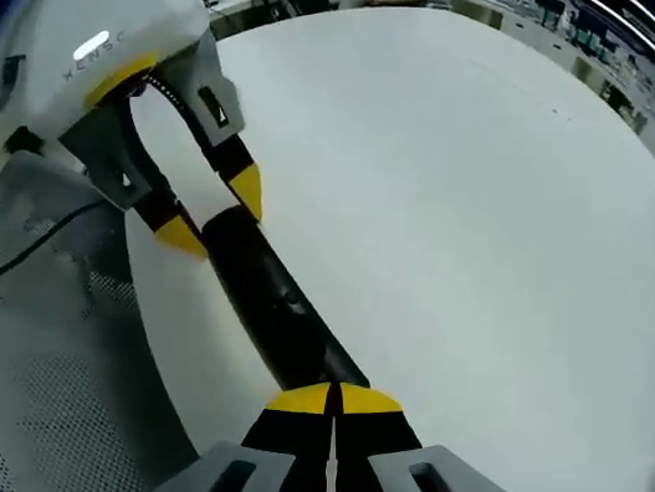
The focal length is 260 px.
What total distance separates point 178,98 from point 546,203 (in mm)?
293

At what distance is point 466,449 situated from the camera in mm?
105

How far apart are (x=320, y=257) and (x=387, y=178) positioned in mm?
86

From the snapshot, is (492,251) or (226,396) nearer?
(226,396)

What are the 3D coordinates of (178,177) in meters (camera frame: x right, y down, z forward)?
(-0.149, -0.071, 0.226)

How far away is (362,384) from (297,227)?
0.112 metres

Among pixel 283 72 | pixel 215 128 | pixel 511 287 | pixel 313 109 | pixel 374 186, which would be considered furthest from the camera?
pixel 283 72

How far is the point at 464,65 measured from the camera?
324mm

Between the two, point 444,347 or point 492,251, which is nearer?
point 444,347

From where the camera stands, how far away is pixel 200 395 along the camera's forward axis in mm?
133

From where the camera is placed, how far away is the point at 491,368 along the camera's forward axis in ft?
0.419

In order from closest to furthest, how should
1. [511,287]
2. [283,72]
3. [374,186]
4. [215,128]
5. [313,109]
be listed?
[215,128] → [511,287] → [374,186] → [313,109] → [283,72]

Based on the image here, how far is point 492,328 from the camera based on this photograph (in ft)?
0.458

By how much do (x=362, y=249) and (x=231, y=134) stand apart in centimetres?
11.0

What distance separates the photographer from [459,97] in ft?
0.865

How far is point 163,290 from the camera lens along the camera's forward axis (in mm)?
170

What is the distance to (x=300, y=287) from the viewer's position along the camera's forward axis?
6.45 inches

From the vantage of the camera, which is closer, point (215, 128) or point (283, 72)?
point (215, 128)

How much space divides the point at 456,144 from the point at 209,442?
314mm

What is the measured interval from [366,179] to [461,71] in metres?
0.309

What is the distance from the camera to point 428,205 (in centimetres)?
18.6

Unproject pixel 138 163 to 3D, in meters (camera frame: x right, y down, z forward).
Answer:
(-0.103, -0.047, 0.112)

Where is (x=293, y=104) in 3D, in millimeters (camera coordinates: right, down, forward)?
(-38, -160, 265)
